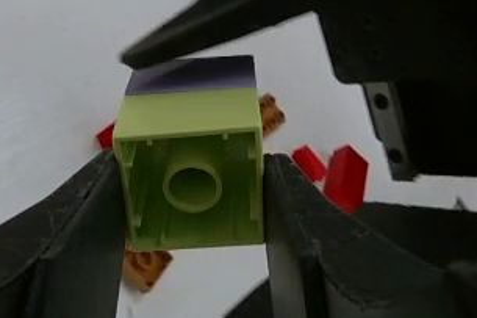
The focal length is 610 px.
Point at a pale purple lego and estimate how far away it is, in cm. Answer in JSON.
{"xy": [215, 72], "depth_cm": 15.2}
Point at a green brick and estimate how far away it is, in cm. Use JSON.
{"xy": [186, 143], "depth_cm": 13.6}
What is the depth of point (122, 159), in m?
0.13
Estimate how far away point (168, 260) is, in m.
0.41
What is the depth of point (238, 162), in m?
0.14
